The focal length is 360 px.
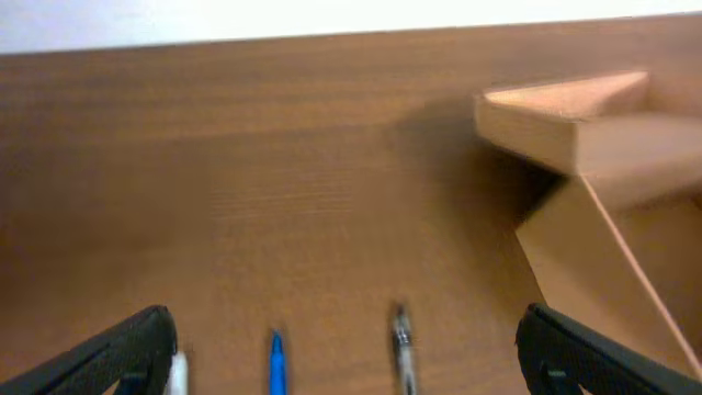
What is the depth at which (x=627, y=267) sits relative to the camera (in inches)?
8.58

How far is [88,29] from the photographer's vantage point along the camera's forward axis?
1.342 feet

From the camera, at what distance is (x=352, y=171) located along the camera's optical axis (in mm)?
358

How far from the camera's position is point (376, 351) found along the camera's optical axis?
28.1cm

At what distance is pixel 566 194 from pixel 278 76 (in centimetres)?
32.2

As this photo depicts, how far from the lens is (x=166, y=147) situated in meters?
0.366

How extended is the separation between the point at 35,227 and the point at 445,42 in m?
0.484

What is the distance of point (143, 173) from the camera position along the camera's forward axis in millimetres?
351

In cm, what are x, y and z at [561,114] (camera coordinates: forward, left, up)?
(37.0, -21.9, 8.8)

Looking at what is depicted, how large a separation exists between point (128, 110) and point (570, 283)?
0.459 m

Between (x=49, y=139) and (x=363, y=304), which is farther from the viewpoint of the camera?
(x=49, y=139)

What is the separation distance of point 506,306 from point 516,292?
0.016m

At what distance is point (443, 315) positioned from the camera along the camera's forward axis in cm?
29.5

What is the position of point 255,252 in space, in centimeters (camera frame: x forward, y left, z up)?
(31.6, 8.6, -4.8)

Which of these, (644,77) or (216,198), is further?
(644,77)

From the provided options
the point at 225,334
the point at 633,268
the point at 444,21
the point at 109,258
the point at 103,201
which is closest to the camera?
the point at 633,268

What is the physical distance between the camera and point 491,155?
37.1 cm
